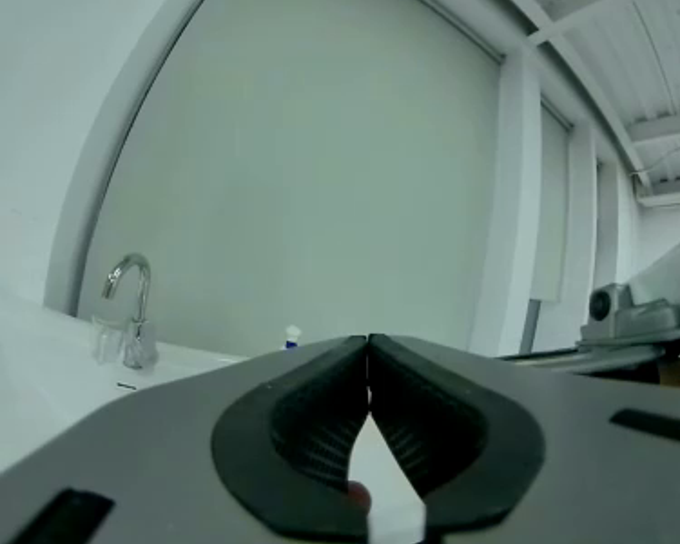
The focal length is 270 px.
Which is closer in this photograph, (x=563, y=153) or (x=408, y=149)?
(x=408, y=149)

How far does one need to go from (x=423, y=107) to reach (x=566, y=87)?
1465 millimetres

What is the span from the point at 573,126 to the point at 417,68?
1.773 metres

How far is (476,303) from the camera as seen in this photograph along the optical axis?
1.286 metres

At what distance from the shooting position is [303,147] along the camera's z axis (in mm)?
850

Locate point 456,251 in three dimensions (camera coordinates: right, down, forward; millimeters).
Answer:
(529, -83, 1186)

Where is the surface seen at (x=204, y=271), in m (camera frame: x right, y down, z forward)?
(-0.402, 0.008, 0.786)

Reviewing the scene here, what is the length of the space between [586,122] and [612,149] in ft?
2.353

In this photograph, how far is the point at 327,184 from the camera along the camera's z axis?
90.2cm

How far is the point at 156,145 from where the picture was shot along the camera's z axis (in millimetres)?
676

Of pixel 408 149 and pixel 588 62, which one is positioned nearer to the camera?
pixel 408 149

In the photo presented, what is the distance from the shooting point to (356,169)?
938 millimetres

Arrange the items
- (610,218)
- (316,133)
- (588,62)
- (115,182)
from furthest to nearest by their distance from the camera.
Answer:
1. (610,218)
2. (588,62)
3. (316,133)
4. (115,182)

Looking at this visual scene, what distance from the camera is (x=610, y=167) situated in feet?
6.403

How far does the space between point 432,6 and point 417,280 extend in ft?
4.801

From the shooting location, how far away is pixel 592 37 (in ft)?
3.166

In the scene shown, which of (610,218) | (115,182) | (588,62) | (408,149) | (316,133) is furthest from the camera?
(610,218)

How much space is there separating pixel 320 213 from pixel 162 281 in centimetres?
53.2

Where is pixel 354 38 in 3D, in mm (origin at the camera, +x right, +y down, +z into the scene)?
(41, -938, 855)

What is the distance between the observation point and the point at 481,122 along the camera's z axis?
1196mm

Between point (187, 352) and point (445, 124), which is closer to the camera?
point (187, 352)

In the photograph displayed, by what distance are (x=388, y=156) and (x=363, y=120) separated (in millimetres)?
174

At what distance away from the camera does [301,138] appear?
84.2cm
